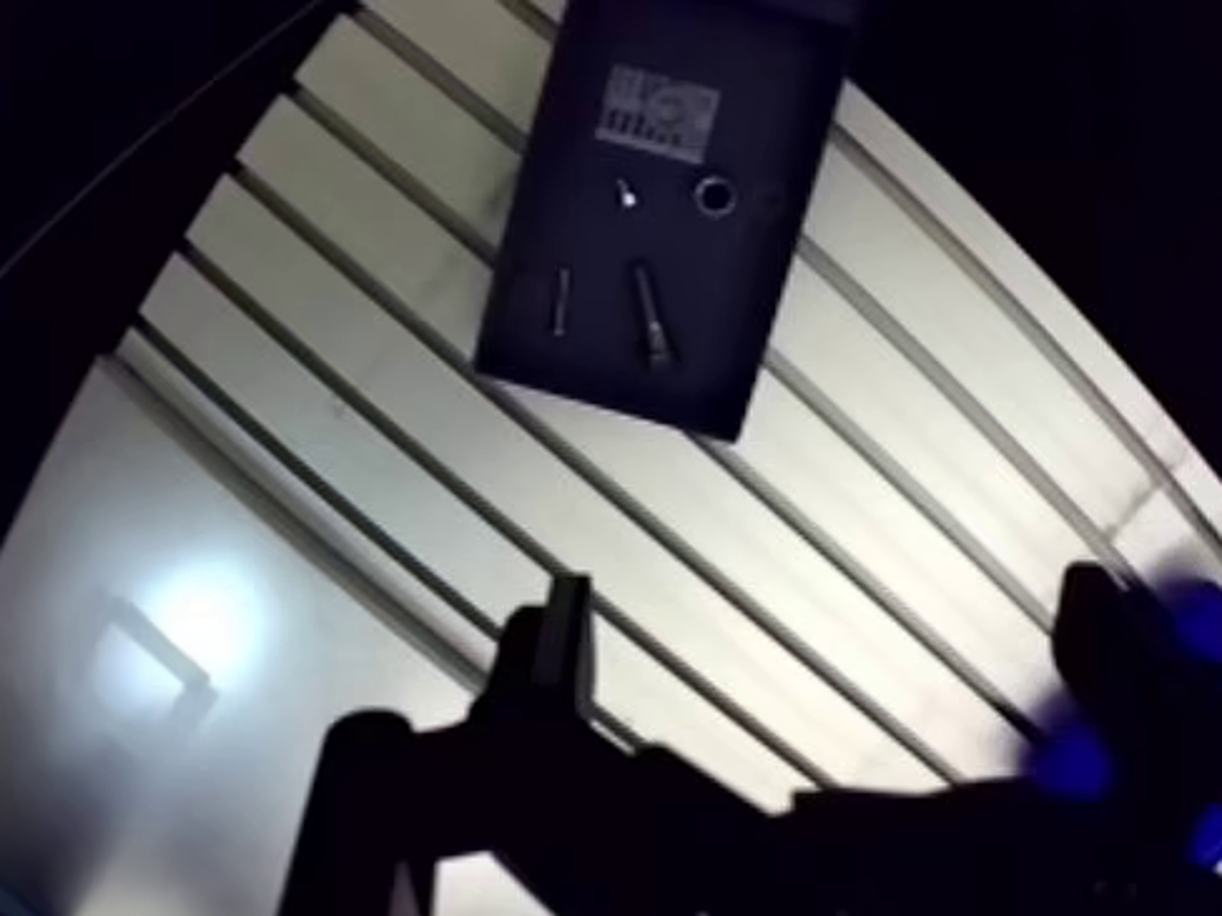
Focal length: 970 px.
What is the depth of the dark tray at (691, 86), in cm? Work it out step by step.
Real size ~ 12.7 cm
Edges: (529, 148), (800, 224)
Apparent size = sqrt((800 - 529)**2 + (224 - 148)**2) = 281 px
Depth = focal length * real size / apparent size = 970 * 12.7 / 281 = 43.8 cm
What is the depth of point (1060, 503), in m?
0.471
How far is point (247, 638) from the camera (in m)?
0.492
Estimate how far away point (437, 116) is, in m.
0.425
